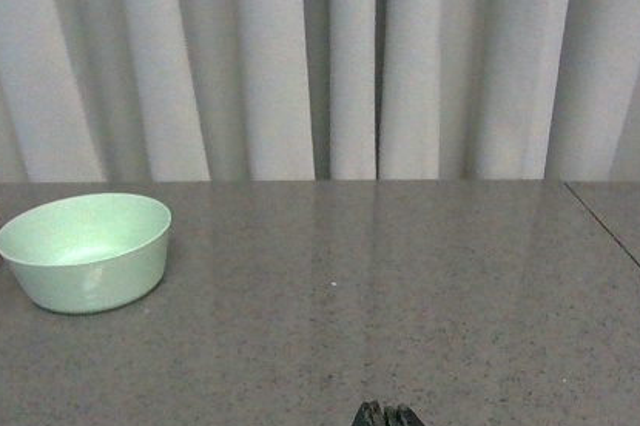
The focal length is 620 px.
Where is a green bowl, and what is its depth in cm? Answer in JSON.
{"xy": [84, 236], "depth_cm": 48.1}
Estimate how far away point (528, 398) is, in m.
0.335
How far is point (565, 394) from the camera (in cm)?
33.7
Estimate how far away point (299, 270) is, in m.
0.464
